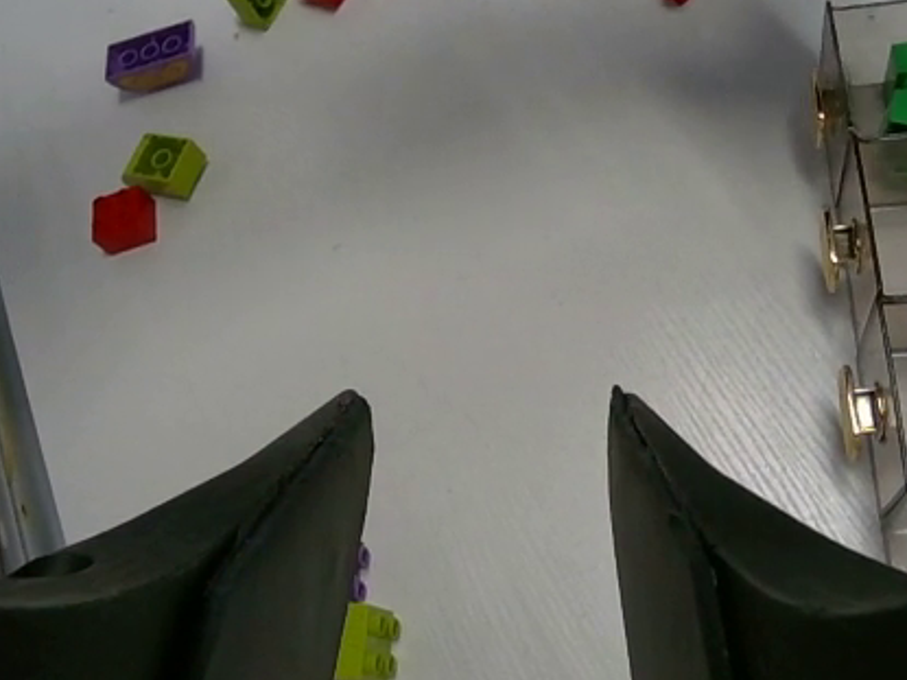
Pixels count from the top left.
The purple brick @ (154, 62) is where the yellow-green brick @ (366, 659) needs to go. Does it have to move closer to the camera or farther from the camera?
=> farther
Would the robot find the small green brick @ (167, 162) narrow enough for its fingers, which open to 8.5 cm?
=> yes
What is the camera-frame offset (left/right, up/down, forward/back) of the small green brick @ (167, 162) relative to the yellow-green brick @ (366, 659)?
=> 15.5 cm left, 24.4 cm up, 16.4 cm forward
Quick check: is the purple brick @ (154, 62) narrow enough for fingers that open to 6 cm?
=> yes
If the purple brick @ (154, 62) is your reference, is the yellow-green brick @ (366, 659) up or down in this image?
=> down
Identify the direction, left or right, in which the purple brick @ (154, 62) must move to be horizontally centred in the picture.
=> right
